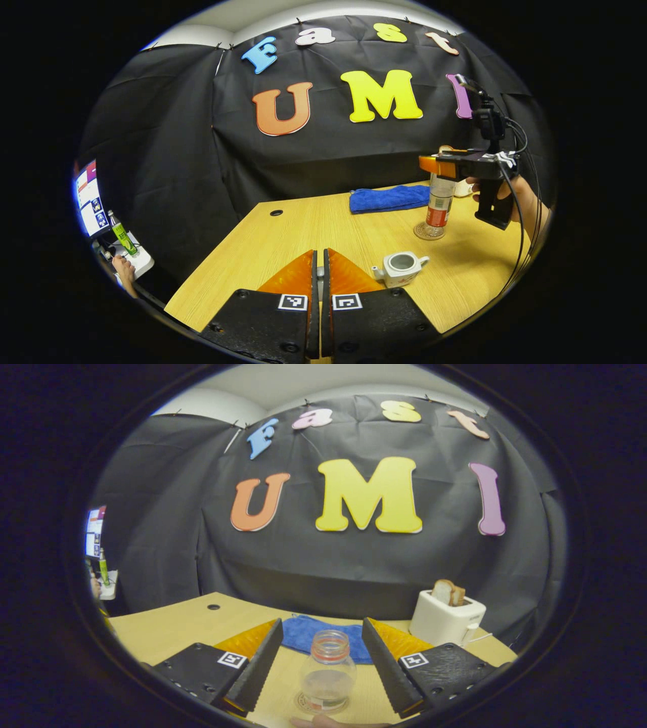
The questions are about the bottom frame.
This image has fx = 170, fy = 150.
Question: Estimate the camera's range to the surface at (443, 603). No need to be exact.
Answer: 31 cm.

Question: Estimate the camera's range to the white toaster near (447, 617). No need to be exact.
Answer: 27 cm.

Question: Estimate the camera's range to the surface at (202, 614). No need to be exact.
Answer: 45 cm.

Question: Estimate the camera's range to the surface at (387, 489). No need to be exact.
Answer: 49 cm.

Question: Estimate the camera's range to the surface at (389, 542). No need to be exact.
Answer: 50 cm.

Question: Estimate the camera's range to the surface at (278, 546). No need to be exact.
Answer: 60 cm.

